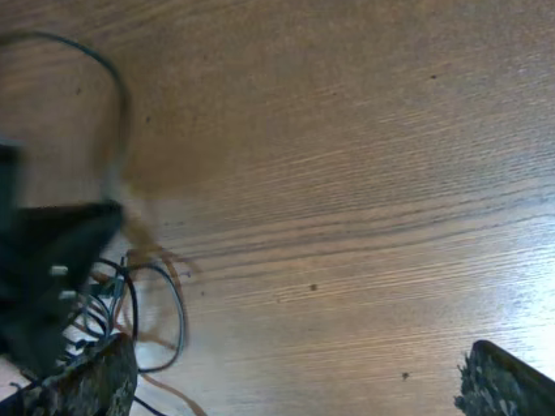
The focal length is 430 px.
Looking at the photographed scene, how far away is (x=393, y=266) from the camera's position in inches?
10.83

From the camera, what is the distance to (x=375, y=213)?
0.875 feet

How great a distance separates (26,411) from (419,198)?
23.3 centimetres

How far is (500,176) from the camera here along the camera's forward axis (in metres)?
0.24

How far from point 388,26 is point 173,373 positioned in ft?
0.98

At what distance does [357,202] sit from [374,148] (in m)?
0.04

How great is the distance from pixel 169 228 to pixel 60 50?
0.14 m

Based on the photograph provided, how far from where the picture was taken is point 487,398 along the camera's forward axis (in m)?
0.08

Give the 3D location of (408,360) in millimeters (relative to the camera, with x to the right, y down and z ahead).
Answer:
(93, 108, 295)

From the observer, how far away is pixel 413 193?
0.843 feet

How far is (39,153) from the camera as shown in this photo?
1.018 ft

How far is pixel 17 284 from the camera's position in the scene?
0.20m

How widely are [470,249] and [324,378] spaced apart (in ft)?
0.47

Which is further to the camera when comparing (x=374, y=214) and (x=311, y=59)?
(x=374, y=214)

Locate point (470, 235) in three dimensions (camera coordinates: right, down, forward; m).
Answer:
(0.121, 0.017, 0.256)

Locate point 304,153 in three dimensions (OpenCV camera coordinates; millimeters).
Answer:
(18, -34, 265)

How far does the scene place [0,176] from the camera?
183mm

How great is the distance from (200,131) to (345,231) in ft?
0.38

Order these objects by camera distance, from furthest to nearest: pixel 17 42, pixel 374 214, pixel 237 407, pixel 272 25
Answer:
pixel 237 407
pixel 17 42
pixel 374 214
pixel 272 25

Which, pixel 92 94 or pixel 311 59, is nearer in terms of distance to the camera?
pixel 311 59

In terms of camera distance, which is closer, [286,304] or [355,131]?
[355,131]

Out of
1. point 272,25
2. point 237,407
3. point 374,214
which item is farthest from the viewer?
point 237,407

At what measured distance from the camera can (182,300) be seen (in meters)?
0.32
